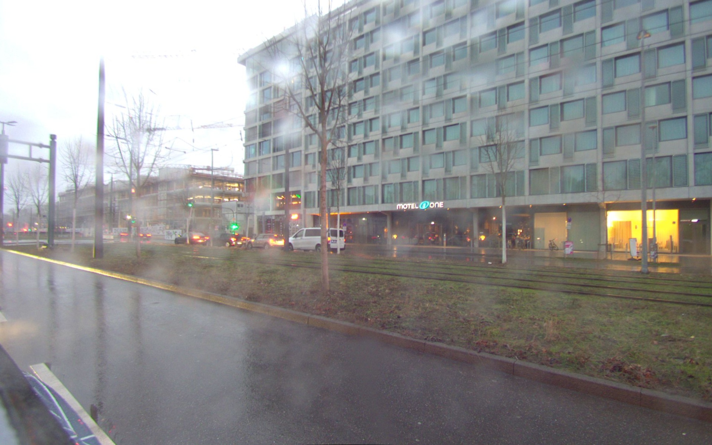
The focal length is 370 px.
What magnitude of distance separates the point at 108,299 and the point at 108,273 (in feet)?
15.8

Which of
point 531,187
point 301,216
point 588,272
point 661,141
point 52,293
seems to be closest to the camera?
point 52,293

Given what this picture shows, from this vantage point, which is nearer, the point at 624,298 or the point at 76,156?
the point at 624,298

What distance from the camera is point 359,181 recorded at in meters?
48.6

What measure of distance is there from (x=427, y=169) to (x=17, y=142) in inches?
1376

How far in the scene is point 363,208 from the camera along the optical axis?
4777cm

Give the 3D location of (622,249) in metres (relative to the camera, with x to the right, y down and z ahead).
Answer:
(23.30, 2.37, 31.75)

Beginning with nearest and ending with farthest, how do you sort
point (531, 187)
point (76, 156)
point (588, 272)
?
1. point (588, 272)
2. point (76, 156)
3. point (531, 187)

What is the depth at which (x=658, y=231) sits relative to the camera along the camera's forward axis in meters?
30.1

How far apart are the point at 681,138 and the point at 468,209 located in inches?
679

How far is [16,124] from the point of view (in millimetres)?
38324

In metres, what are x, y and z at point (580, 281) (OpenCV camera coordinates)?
(5.98, 1.53, 9.60)

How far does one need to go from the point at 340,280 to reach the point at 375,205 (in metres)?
37.2

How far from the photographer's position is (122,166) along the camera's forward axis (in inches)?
538

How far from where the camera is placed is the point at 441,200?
1606 inches

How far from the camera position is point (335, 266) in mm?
13819

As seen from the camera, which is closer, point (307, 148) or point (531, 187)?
point (531, 187)

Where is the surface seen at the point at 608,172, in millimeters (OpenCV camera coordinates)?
(17905, -3246, 25695)

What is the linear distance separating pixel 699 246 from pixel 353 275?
3253 cm

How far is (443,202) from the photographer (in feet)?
132

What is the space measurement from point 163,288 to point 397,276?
6.19 meters

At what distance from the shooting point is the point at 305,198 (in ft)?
183
